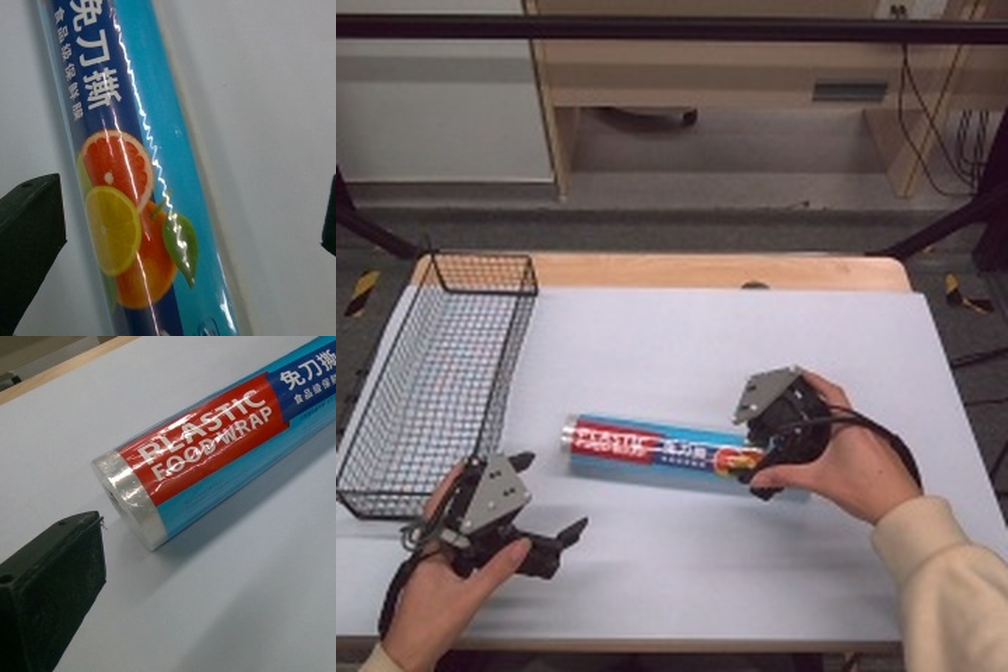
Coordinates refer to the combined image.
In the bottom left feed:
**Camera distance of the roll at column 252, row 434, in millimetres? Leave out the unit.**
175

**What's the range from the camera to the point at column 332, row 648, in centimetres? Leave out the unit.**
12.9

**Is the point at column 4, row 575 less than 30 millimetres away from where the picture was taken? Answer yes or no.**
No

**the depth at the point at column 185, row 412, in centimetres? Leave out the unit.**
18.1

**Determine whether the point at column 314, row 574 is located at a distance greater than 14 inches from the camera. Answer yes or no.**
No

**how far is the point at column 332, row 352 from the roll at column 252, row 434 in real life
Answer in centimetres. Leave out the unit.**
8.7

